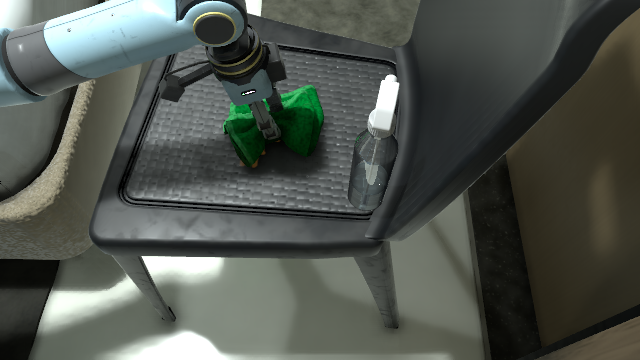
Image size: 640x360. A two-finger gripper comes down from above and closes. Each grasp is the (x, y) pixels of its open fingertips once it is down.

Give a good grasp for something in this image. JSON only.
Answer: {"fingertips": [[364, 110], [403, 118]]}

